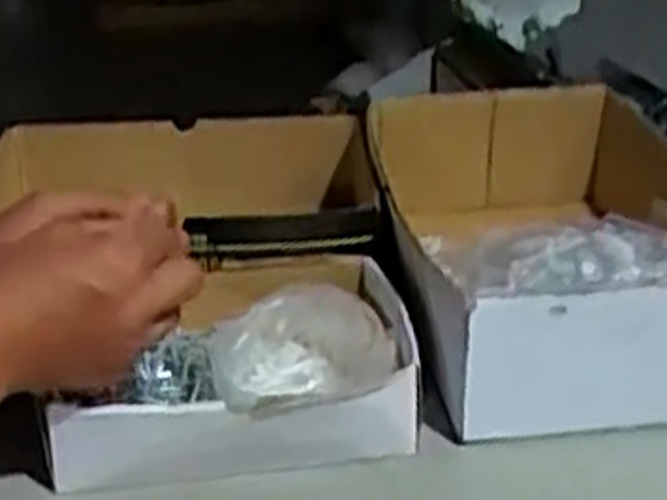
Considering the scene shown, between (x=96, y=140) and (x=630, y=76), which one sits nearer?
(x=96, y=140)

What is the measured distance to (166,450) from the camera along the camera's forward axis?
71.7cm

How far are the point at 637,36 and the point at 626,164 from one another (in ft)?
1.093

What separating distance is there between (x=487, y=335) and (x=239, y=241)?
214 mm

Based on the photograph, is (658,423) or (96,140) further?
(96,140)

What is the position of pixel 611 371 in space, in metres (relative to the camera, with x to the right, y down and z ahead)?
(0.167, 0.073, 0.751)

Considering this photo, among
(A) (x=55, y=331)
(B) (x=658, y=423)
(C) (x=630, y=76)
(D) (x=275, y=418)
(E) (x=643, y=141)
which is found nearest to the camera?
(A) (x=55, y=331)

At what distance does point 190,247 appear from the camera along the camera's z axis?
847 millimetres

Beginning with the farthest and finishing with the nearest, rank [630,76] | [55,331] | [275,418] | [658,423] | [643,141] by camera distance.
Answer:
[630,76] → [643,141] → [658,423] → [275,418] → [55,331]

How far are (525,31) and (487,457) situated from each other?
68.1 centimetres

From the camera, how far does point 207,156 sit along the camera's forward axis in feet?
3.324

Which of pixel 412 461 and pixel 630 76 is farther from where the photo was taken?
pixel 630 76

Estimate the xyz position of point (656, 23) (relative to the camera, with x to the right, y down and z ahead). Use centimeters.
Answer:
(31.0, -21.7, 122.3)

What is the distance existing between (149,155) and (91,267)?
37.4 cm

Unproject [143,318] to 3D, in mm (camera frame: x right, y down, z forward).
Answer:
(-102, 37, 667)

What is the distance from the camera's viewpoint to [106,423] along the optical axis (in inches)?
27.78

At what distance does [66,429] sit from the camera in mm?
708

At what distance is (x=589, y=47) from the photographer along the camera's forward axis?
4.041ft

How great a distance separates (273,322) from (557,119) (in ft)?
0.979

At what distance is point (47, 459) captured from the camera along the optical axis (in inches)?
28.72

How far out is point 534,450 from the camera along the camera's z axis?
76.4cm

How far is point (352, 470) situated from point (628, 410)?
0.175 metres

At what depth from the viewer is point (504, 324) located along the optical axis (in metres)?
0.710
